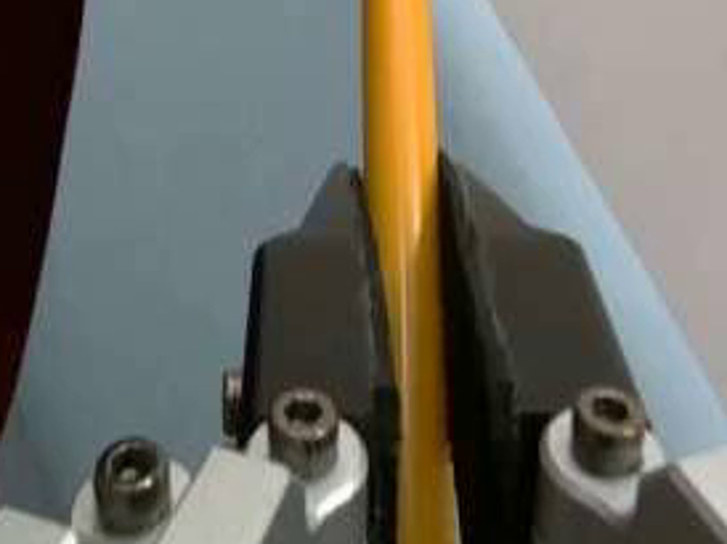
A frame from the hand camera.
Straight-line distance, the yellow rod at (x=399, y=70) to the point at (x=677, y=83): fifty-three centimetres.
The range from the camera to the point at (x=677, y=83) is sixty-one centimetres.
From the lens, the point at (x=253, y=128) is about fifty-seven centimetres away.
